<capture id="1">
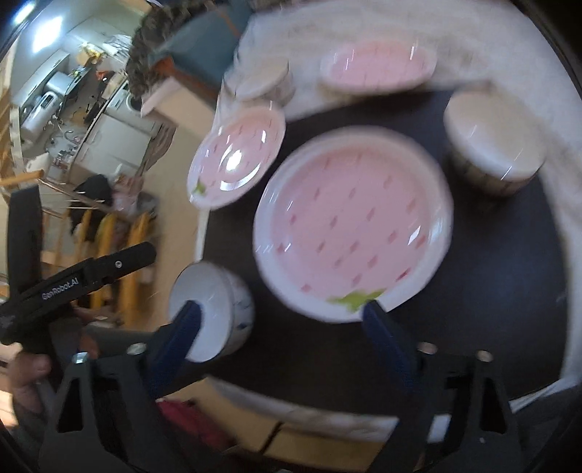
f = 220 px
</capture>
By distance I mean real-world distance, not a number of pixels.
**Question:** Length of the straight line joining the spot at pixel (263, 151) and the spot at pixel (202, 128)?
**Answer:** In the real scene, the spot at pixel (263, 151) and the spot at pixel (202, 128) are separated by 2.6 feet, point to point.

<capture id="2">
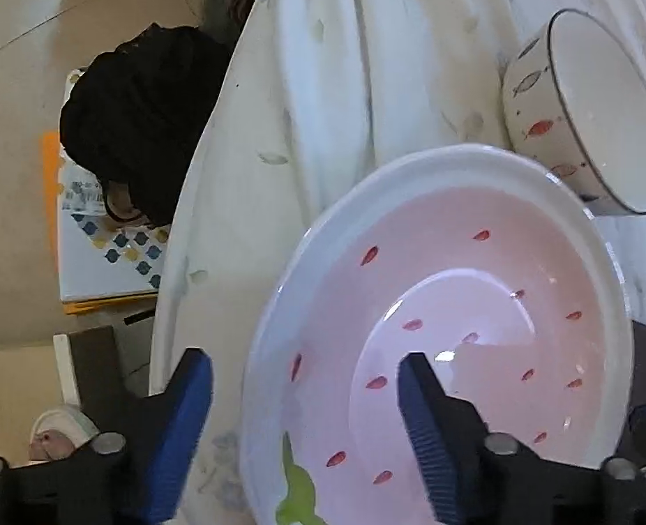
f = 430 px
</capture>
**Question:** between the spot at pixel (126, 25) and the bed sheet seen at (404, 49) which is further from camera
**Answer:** As for the spot at pixel (126, 25) and the bed sheet seen at (404, 49), the farther away is the spot at pixel (126, 25).

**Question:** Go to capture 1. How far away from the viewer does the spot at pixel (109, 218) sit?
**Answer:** The photo places the spot at pixel (109, 218) at a depth of 4.1 feet.

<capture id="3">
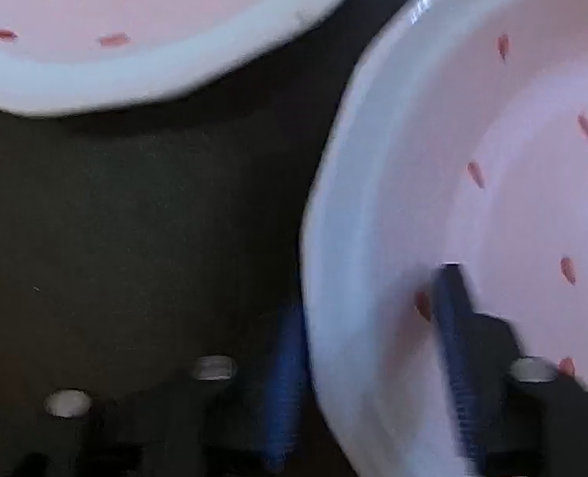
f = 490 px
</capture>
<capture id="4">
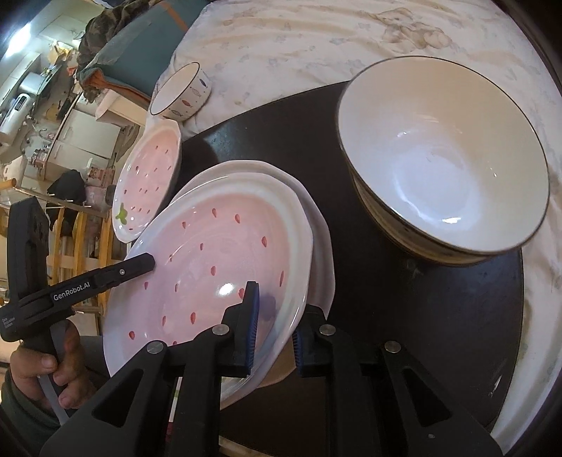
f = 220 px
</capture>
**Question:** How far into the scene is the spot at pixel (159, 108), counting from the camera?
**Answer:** Measured from the camera, the spot at pixel (159, 108) is 0.9 feet away.

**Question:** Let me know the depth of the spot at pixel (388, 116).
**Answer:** The z-distance from the camera to the spot at pixel (388, 116) is 0.3 feet.

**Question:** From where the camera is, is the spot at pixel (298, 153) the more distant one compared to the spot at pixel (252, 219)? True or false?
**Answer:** true

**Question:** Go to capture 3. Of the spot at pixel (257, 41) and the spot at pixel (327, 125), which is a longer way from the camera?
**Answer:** Looking at the spot at pixel (257, 41) and the spot at pixel (327, 125), the one further back is the spot at pixel (327, 125).

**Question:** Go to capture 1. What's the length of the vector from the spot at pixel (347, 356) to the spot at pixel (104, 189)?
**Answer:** Straight-line distance, the spot at pixel (347, 356) to the spot at pixel (104, 189): 7.5 feet.

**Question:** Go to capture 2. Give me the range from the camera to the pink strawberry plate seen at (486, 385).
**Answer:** The camera's distance to the pink strawberry plate seen at (486, 385) comes out to 0.6 feet.

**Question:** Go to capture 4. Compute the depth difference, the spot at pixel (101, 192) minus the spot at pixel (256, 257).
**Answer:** From the viewpoint, the spot at pixel (101, 192) is farther than the spot at pixel (256, 257) by approximately 4.8 feet.

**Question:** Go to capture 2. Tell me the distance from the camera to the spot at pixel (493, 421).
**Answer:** The distance between the lens and the spot at pixel (493, 421) is 0.6 feet.

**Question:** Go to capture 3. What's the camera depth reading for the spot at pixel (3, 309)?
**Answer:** The range from the camera to the spot at pixel (3, 309) is 0.5 feet.

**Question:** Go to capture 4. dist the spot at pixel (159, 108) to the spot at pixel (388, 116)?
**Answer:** The spot at pixel (388, 116) lies at a distance from the spot at pixel (159, 108) of about 1.1 feet.

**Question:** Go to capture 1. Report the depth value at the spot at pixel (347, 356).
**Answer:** The spot at pixel (347, 356) has a depth from the camera of 0.6 feet.

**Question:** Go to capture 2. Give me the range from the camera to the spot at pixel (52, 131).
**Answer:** The depth at the spot at pixel (52, 131) is 1.6 feet.

